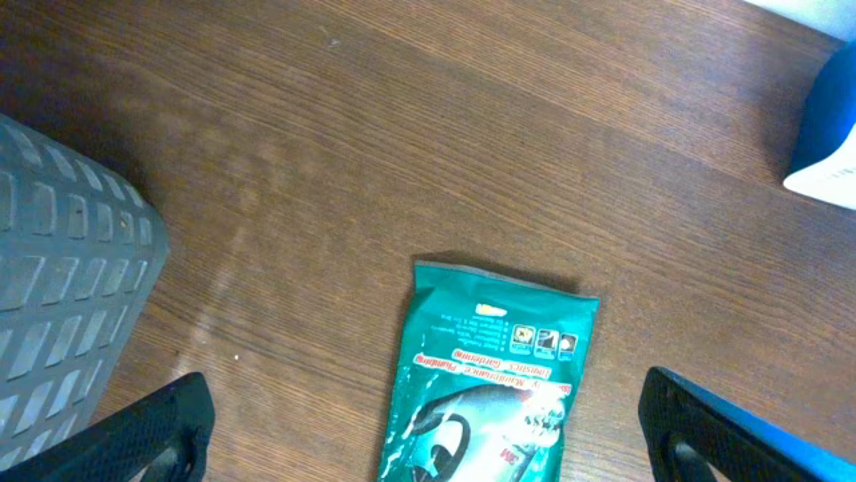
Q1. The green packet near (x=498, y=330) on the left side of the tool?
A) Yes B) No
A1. B) No

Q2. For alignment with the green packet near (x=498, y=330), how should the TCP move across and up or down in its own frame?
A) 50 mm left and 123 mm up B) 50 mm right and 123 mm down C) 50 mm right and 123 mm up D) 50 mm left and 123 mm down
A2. B) 50 mm right and 123 mm down

